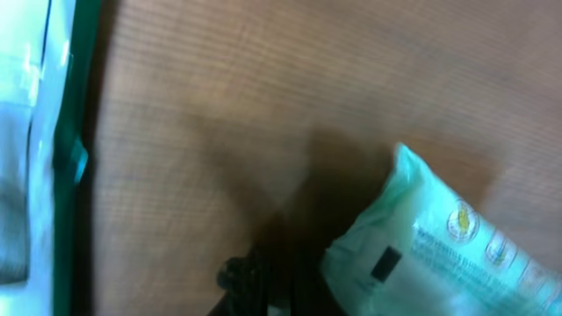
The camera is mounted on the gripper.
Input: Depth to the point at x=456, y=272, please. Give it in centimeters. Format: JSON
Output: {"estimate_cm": 9.8}
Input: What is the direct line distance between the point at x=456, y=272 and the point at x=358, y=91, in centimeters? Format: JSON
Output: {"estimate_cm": 7.3}
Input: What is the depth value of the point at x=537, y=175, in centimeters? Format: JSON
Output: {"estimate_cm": 15.9}
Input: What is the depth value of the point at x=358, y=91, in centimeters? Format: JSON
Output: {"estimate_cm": 11.0}
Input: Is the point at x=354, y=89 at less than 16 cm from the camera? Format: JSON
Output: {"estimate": true}
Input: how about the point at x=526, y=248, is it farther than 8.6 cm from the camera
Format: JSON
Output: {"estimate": true}
